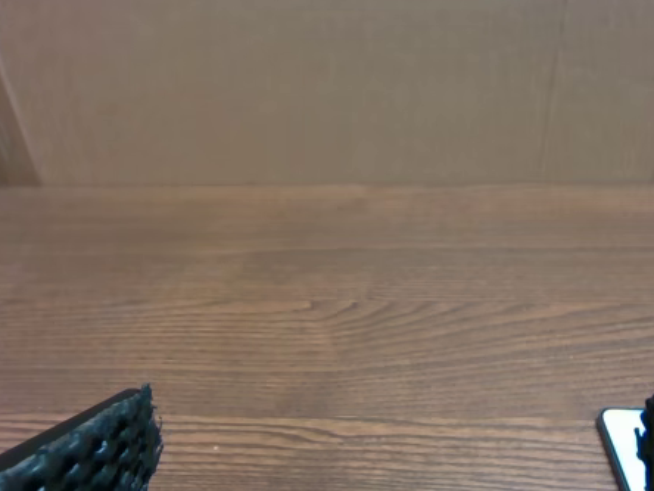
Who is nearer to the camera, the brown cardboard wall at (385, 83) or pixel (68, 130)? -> the brown cardboard wall at (385, 83)
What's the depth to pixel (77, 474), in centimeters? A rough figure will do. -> 8 centimeters
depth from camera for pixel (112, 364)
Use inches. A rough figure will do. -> 14 inches
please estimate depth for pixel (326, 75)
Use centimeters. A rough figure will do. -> 57 centimeters
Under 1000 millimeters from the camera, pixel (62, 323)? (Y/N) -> Y
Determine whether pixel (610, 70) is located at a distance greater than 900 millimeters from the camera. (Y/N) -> N
